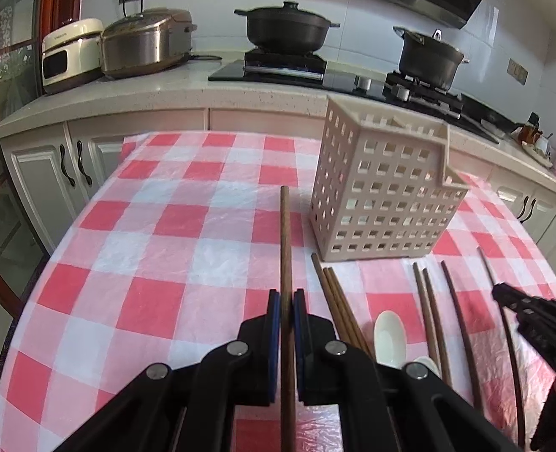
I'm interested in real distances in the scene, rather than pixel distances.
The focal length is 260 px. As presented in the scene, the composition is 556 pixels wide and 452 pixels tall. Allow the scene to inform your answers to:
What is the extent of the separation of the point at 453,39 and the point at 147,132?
1244 millimetres

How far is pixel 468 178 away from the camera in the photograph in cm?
50.9

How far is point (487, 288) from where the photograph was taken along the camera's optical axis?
249 millimetres

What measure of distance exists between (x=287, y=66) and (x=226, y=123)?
0.887ft

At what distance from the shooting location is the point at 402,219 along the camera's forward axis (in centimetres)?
22.9

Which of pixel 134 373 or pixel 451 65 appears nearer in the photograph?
pixel 134 373

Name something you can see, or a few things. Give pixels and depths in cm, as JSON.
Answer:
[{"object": "brown wooden chopstick", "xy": [285, 243], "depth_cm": 16.1}, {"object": "kitchen counter", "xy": [187, 87], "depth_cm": 43.1}, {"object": "beige perforated utensil basket", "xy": [385, 192], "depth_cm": 20.6}]

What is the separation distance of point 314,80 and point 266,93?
214 millimetres

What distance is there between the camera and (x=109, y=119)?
45.2cm

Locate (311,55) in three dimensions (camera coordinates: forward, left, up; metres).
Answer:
(0.607, -0.089, 0.474)

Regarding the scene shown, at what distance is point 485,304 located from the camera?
23.0cm

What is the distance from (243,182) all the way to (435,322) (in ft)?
0.97

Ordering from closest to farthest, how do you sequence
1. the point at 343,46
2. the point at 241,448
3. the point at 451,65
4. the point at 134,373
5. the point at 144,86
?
1. the point at 241,448
2. the point at 134,373
3. the point at 144,86
4. the point at 451,65
5. the point at 343,46

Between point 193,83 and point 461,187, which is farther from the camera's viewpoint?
point 193,83

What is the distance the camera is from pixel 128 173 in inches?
14.10

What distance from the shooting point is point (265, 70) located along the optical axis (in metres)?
0.58

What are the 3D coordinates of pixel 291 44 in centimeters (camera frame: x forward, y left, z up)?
(56.0, -3.1, 47.3)

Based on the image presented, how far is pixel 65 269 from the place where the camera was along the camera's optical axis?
0.21 meters
